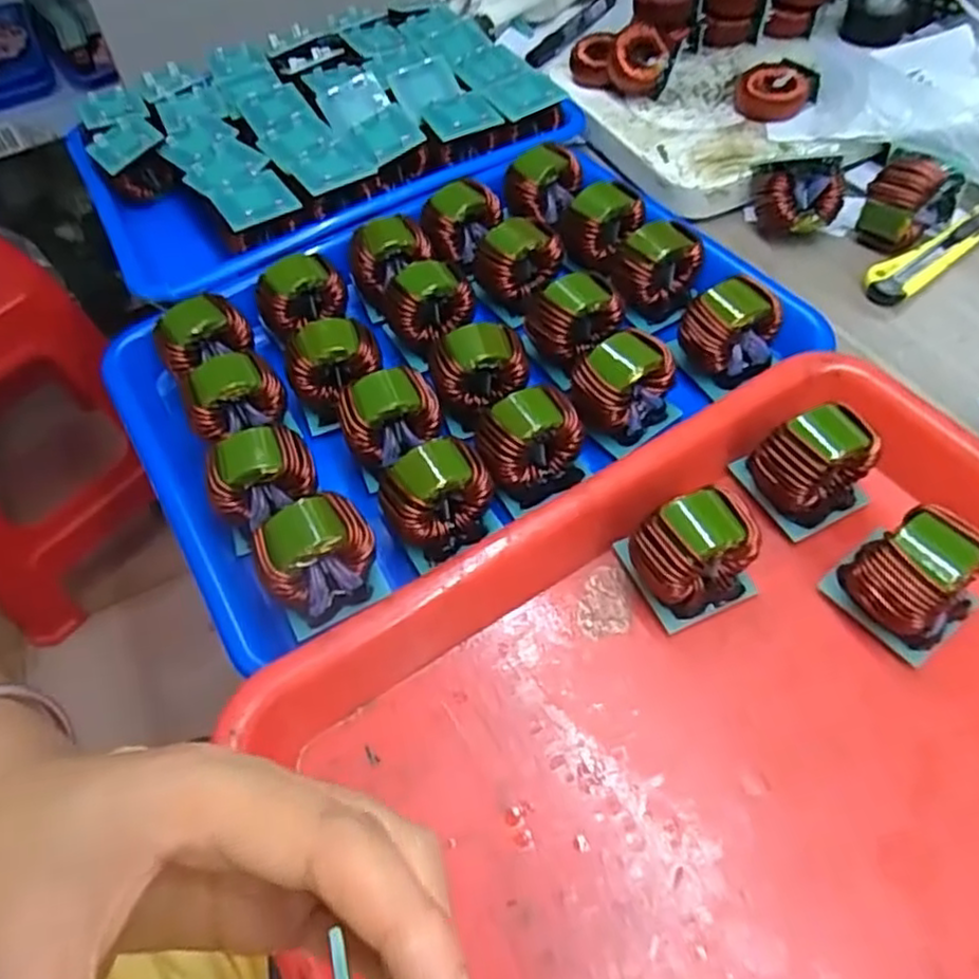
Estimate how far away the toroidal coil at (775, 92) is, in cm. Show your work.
Edges: (734, 92), (816, 92)
Actual span ≈ 5.6 cm
Apparent span = 816 − 734 = 82 px
Focal length ≈ 730 px
Distance = focal length × actual span ÷ apparent span = 730 × 5.6 ÷ 82 = 49.9 cm
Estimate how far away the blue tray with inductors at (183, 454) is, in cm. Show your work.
Edges: (218, 636), (811, 305)
Actual span ≈ 36.7 cm
Apparent span = √((811 − 218)² + (636 − 305)²) = 679 px
Distance = focal length × actual span ÷ apparent span = 730 × 36.7 ÷ 679 = 39.5 cm
